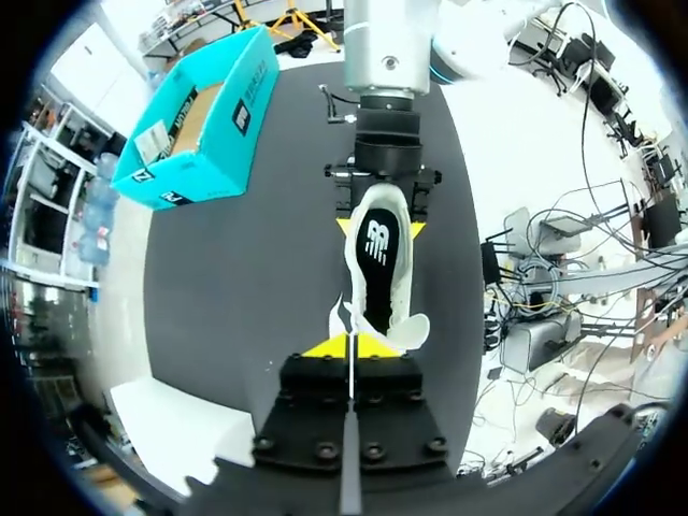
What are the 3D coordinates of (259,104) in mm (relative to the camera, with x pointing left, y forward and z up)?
(190, 379, 316)

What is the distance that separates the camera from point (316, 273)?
13.61 inches

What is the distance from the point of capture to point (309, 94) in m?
0.414

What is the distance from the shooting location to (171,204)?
0.371 m

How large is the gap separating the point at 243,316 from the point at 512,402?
5.116 feet

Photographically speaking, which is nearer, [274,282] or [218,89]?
[274,282]

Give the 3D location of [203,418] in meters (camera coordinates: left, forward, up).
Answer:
(0.246, 0.244, -0.281)

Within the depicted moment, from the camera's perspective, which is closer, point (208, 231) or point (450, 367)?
point (450, 367)

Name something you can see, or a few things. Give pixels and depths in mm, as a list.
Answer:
- dark insole (376, 246): 307 mm
- shoe (378, 282): 306 mm

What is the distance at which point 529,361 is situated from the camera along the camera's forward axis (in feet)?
2.138

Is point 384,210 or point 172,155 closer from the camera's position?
point 384,210

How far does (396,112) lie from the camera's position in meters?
0.196

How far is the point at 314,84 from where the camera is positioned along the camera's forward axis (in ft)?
1.376

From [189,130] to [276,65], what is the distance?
0.286 metres

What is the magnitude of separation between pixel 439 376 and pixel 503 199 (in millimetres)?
1276

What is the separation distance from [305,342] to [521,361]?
97.5cm

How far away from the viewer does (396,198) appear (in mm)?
253

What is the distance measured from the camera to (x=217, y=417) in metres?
0.263
